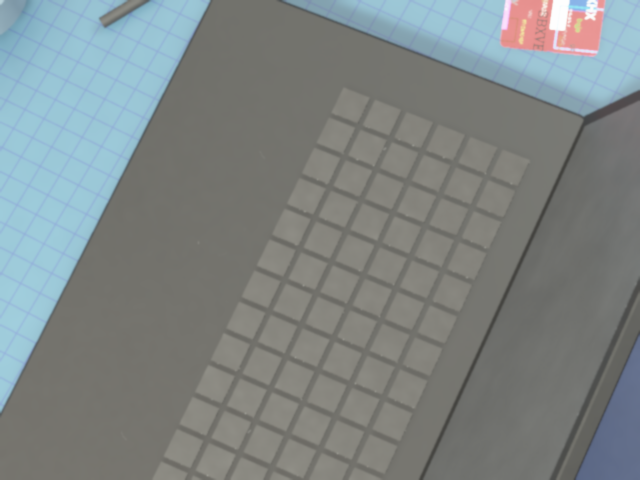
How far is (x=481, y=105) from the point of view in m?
1.259

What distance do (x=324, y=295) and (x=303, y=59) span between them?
5.40 inches

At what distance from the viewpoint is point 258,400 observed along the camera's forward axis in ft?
4.009

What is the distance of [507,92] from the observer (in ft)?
4.131

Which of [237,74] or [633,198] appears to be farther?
[237,74]

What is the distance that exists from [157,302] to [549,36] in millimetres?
260

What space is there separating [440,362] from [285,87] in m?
0.180

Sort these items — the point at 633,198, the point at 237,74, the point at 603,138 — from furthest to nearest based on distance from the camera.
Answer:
1. the point at 237,74
2. the point at 603,138
3. the point at 633,198

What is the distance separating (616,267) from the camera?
3.507 feet

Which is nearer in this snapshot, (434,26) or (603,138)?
(603,138)

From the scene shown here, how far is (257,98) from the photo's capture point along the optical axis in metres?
1.277

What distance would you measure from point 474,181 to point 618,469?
86.4 cm

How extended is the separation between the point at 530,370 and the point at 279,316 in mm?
175

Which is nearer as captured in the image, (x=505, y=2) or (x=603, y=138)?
(x=603, y=138)

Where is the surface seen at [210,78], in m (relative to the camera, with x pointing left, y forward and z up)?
(0.061, 1.285, 0.089)

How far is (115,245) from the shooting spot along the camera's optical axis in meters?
1.261

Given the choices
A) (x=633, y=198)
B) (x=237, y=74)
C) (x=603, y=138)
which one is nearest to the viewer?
(x=633, y=198)

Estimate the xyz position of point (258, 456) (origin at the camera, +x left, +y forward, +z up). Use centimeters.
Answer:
(3.2, 121.2, -11.3)

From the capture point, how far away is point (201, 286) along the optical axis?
4.092 feet

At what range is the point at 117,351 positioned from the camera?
1242mm

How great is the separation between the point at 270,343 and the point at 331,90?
147mm

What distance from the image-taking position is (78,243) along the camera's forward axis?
4.190ft

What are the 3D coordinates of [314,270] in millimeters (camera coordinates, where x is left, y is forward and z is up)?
(3, 1241, -16)
